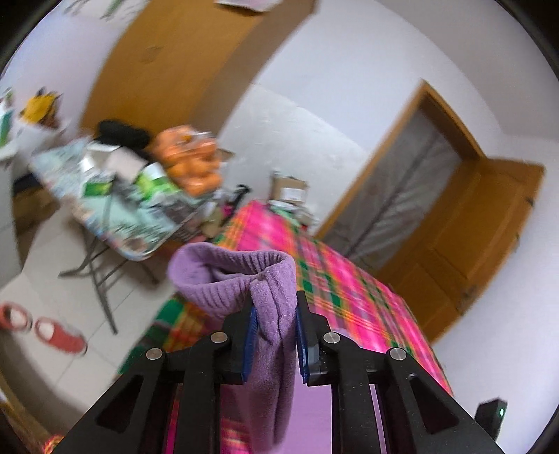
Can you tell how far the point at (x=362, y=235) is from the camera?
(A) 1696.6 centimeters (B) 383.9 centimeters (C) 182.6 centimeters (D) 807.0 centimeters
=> (C)
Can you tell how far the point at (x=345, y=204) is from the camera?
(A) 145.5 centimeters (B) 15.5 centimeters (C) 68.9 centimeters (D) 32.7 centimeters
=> (A)
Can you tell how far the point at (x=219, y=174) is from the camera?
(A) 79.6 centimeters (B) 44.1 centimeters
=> (A)
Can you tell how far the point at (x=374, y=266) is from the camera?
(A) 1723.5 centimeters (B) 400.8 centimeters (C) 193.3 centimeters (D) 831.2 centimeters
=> (C)
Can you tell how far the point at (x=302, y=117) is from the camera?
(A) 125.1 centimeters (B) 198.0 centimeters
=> (A)
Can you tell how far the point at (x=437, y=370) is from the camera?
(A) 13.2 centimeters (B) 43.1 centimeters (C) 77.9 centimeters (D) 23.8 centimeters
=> (B)
